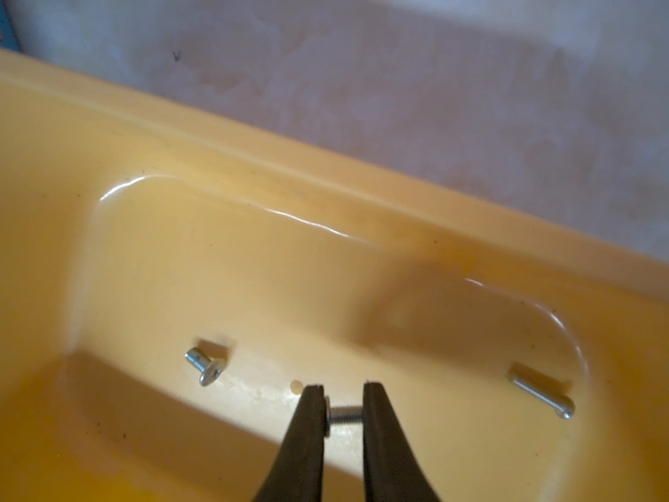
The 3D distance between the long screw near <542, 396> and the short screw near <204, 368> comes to 142 mm.
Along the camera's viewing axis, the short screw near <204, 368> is 129 mm out.
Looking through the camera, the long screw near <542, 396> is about 110 mm away.
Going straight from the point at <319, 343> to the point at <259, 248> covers 46 mm.
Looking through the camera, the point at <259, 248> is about 122 mm away.
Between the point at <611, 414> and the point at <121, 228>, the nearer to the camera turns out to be the point at <611, 414>.
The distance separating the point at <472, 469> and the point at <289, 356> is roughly 88 mm.
